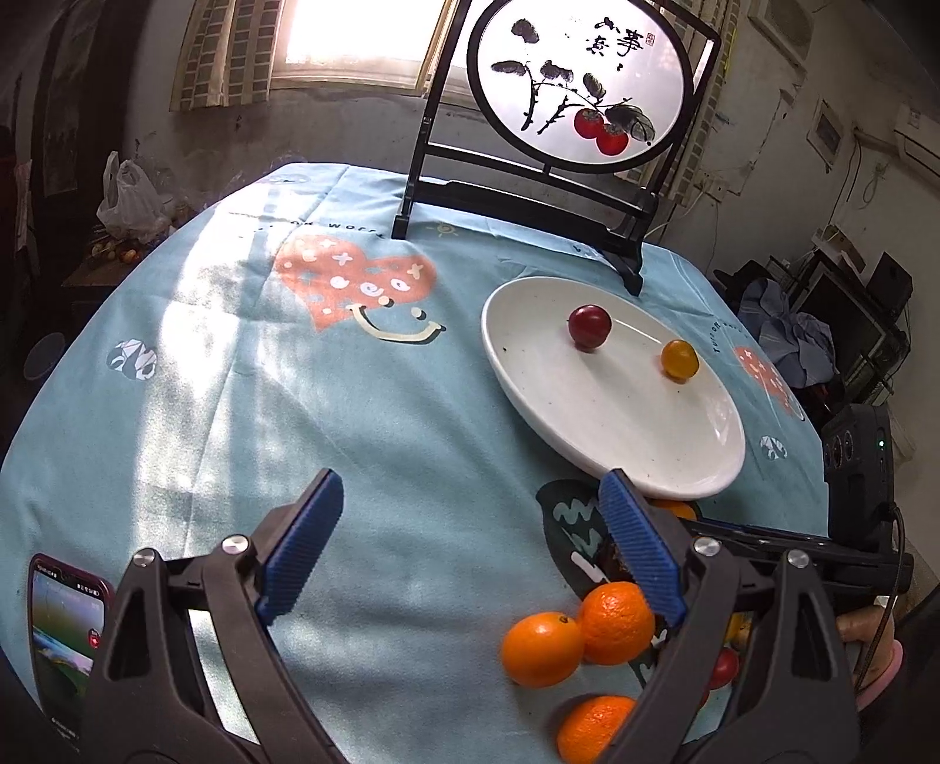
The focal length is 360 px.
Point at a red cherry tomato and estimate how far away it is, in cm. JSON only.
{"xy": [589, 327], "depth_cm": 29.8}
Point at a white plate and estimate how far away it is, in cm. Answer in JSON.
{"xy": [617, 424], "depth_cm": 26.7}
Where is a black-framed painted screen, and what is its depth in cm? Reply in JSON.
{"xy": [581, 81], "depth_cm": 33.8}
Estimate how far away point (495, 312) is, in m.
0.29
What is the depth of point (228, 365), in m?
0.20
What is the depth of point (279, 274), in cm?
27.5
